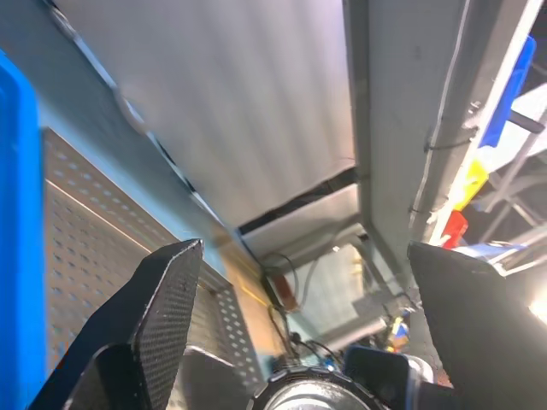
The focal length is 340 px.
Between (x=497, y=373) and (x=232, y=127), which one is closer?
(x=497, y=373)

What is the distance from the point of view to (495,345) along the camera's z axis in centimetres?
6.8

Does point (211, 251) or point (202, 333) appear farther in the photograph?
point (211, 251)

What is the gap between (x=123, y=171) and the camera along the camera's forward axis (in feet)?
1.590

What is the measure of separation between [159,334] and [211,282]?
531mm

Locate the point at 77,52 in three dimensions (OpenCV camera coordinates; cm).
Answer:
(-31.6, -25.4, 53.3)

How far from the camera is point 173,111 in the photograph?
67.5 cm

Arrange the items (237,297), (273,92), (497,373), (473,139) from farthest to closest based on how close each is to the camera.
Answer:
(273,92) → (237,297) → (473,139) → (497,373)

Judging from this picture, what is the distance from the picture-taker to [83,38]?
0.516 m

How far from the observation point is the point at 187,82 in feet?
2.090

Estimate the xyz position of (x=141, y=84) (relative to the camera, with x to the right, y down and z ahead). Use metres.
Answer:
(-0.240, -0.227, 0.606)

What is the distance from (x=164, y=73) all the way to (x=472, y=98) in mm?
495

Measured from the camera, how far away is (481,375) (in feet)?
0.235

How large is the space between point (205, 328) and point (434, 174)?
43.4 centimetres

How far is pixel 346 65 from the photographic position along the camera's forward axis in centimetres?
70.5

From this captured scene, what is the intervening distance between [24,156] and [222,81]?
52.8 centimetres

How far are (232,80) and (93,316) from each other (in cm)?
66.4

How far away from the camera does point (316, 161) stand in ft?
3.097

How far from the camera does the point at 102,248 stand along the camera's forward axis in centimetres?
33.5

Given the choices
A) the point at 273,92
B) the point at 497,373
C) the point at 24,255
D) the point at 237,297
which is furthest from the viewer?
the point at 273,92

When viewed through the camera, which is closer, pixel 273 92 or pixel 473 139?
pixel 473 139

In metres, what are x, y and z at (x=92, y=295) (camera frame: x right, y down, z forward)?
(-0.154, 0.074, 0.285)

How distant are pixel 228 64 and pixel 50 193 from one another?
17.40 inches
